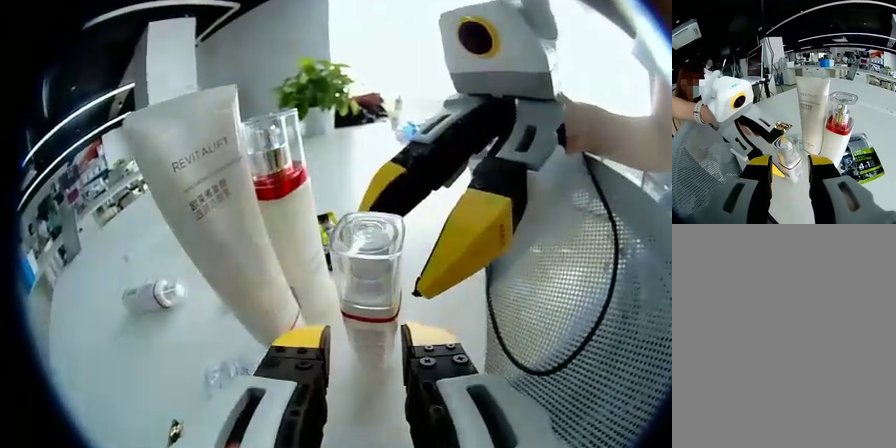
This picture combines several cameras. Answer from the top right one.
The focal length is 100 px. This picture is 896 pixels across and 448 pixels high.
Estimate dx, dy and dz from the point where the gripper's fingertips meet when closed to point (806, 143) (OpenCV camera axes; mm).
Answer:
(24, 6, 56)

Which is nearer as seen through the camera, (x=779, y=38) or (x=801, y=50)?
(x=779, y=38)

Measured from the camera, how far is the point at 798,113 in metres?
0.416

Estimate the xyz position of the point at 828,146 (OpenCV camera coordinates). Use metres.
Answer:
(0.069, 0.054, 0.135)

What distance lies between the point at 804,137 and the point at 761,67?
21.50 inches

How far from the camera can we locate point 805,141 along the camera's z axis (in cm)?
18.5

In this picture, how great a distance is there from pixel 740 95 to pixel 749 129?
0.083m

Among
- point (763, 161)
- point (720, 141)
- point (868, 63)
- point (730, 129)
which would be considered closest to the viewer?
point (763, 161)

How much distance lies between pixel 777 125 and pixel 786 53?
5.734 metres

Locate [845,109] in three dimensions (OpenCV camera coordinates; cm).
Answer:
(7.7, -0.4, 10.6)

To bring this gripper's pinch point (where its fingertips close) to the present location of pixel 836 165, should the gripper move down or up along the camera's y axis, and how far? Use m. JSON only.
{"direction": "down", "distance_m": 0.051}

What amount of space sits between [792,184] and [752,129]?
138 mm

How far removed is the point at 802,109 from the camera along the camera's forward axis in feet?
0.531

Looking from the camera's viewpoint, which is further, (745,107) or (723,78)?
(745,107)

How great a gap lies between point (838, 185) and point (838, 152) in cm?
10.4

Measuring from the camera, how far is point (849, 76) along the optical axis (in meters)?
1.632

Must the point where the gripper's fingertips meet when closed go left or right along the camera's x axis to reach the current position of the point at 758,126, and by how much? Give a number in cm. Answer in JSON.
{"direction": "left", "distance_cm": 6.5}

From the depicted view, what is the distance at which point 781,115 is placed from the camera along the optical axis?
1.383 ft

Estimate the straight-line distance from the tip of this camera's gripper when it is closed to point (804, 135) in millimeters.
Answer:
56

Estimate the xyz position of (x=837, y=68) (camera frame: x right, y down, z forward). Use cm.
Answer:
(137.4, -112.6, 209.2)

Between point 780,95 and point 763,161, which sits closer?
point 763,161

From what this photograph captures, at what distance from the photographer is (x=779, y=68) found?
12.195 feet

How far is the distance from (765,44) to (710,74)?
451.6cm

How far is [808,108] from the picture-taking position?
15.0 centimetres

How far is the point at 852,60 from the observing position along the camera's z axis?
3.366m

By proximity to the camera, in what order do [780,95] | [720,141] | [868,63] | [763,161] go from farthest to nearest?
[868,63] → [780,95] → [720,141] → [763,161]

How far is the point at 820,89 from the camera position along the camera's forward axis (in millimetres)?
125
